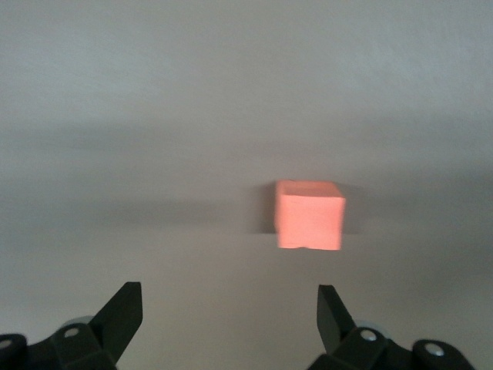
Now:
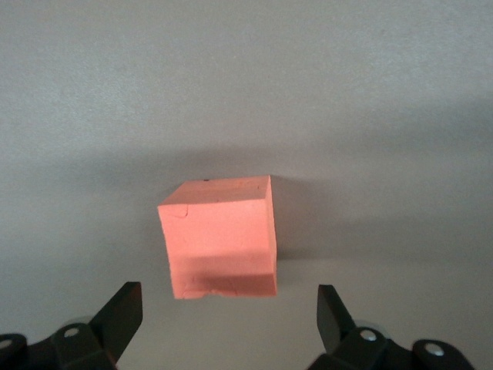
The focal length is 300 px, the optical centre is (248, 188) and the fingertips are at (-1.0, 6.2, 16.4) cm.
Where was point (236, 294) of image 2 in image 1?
[316, 249]
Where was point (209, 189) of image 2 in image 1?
[301, 187]
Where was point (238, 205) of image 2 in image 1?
[326, 199]
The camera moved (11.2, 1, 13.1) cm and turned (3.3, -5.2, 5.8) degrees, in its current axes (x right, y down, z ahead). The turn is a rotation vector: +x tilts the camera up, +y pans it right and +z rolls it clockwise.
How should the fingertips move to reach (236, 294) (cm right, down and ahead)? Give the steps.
Match in image 1: (316, 249)
Lens distortion: small
Corrected for the turn = (316, 249) rotated by (-3.3, 5.2, -5.8) degrees = (353, 260)
Shift in x = 353 - 236 = 117 px
Pixels from centre = 353 - 248 = 105 px
Depth = (focal length × move right - pixels from centre × move ahead) / shift = (300 × 11.2 - 105 × 13.1) / 117 = (3360 - 1375.5) / 117 = 1984.5 / 117 = 17.0 cm
Right of the camera = (x - centre x) × depth / focal length = (236 - 248) × 17.0 / 300 = -0.7 cm
Down from the camera = (y - centre y) × depth / focal length = (294 - 188) × 17.0 / 300 = 6.0 cm
Offset = (right, down, depth) - fingertips = (-0.7, 6.0, 17.0) - (-1.0, 6.2, 16.4) = (0.3, -0.2, 0.6) cm
Would closing now pinch that exact spot? yes
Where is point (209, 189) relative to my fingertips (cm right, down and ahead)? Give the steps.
Match in image 1: (301, 187)
Lens distortion: small
Corrected for the turn = (301, 187) rotated by (-3.3, 5.2, -5.8) degrees = (330, 198)
Shift in x = 330 - 209 = 121 px
Pixels from centre = 330 - 248 = 82 px
Depth = (focal length × move right - pixels from centre × move ahead) / shift = (300 × 11.2 - 82 × 13.1) / 121 = (3360 - 1074.2) / 121 = 2285.8 / 121 = 18.9 cm
Right of the camera = (x - centre x) × depth / focal length = (209 - 248) × 18.9 / 300 = -2.5 cm
Down from the camera = (y - centre y) × depth / focal length = (189 - 188) × 18.9 / 300 = 0.1 cm
Offset = (right, down, depth) - fingertips = (-2.5, 0.1, 18.9) - (-1.0, 6.2, 16.4) = (-1.5, -6.1, 2.5) cm
Would closing now pinch that exact spot? no
